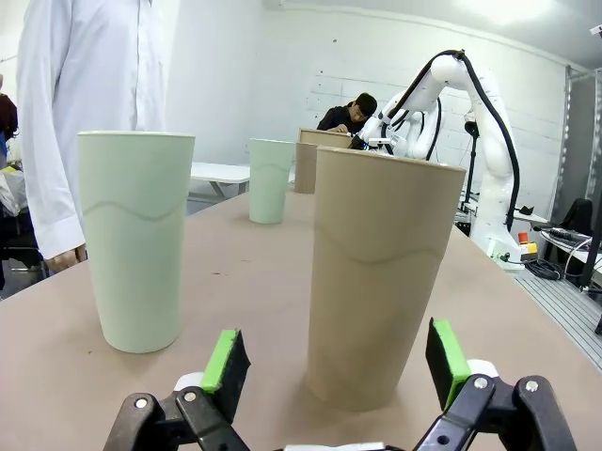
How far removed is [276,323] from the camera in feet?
0.991

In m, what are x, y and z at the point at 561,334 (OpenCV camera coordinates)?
(0.296, 0.107, 0.310)

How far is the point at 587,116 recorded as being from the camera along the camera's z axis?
2.723 metres

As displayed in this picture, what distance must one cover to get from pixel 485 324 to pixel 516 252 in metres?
0.802

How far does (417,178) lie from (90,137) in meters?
0.190

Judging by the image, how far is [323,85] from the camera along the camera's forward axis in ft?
11.341

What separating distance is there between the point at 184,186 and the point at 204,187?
1449mm

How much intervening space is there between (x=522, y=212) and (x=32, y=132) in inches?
99.91

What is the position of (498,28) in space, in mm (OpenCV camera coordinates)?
(2093, -2360, 2805)

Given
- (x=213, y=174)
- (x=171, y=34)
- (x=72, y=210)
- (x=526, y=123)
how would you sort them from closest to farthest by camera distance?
(x=72, y=210)
(x=213, y=174)
(x=171, y=34)
(x=526, y=123)

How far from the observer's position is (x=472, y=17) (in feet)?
9.033

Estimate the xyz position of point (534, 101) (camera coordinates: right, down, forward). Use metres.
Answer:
(2.699, -1.679, 3.177)

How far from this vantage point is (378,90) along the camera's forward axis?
11.195 ft

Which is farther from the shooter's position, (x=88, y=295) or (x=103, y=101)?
(x=103, y=101)

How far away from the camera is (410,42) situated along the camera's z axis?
125.28 inches

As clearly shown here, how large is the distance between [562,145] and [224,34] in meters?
3.986

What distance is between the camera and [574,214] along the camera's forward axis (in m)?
2.426

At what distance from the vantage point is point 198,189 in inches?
63.55

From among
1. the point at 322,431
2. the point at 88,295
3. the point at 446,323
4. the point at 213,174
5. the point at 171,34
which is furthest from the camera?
the point at 171,34

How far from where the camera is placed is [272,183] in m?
0.633

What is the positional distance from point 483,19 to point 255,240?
3.752 m

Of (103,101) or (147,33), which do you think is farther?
(147,33)

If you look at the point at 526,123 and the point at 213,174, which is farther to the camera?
the point at 526,123
